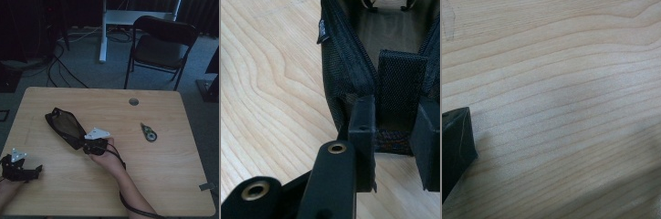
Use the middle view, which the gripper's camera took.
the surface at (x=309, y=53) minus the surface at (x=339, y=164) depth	16.2 centimeters.
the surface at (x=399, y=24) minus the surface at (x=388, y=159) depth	9.0 centimeters.
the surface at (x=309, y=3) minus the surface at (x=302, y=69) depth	8.2 centimeters.
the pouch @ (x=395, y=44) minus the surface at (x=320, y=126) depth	4.1 centimeters.
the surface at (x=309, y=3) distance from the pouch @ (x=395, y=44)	14.5 centimeters.
